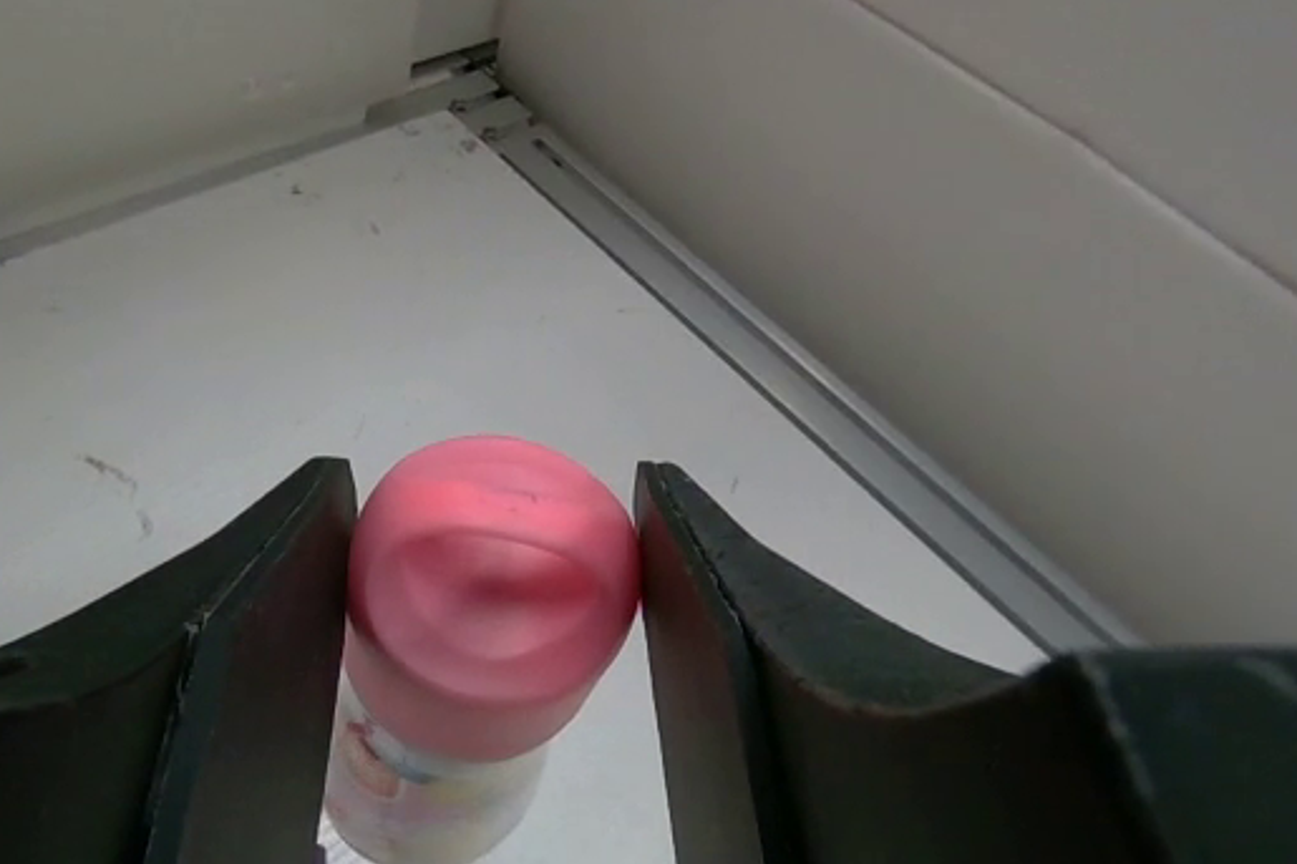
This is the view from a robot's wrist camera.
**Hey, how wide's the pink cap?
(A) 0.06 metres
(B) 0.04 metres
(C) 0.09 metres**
(B)

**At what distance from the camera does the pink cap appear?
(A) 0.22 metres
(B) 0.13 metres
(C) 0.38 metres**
(B)

